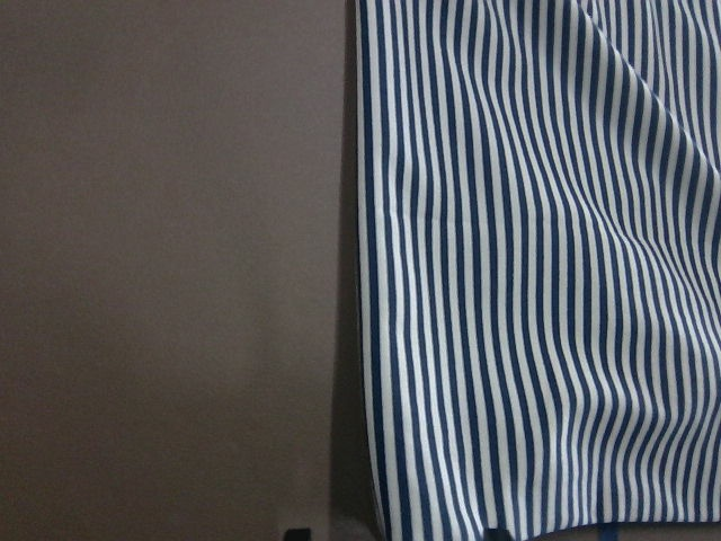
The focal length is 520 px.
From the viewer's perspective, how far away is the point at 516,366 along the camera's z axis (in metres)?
0.204

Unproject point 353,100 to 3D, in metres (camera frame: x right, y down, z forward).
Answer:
(-0.003, -0.067, 0.204)

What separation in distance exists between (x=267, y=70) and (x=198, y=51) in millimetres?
25

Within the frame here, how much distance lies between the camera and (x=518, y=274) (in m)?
0.214

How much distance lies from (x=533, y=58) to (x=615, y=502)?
0.192 metres

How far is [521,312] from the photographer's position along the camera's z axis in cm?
21.2

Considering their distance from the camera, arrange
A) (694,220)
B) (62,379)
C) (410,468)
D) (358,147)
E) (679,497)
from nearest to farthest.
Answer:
1. (62,379)
2. (410,468)
3. (358,147)
4. (679,497)
5. (694,220)

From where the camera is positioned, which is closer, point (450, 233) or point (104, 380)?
point (104, 380)

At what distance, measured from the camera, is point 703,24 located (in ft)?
0.915

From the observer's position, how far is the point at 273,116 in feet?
0.631

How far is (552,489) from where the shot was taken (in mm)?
198

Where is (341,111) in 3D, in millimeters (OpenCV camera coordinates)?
(-7, -62, 201)

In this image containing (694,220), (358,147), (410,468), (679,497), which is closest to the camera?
(410,468)

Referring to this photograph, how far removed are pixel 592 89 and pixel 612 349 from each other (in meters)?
0.118

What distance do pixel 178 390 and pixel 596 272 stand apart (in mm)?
172

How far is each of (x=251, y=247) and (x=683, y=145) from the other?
0.208 m

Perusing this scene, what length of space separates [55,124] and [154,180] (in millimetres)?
35

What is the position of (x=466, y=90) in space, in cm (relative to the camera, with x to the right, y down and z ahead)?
(4.4, -7.7, 22.0)

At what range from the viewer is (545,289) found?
217 millimetres

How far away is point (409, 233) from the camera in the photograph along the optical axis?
0.655 ft

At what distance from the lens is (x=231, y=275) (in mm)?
177

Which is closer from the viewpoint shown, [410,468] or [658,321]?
[410,468]
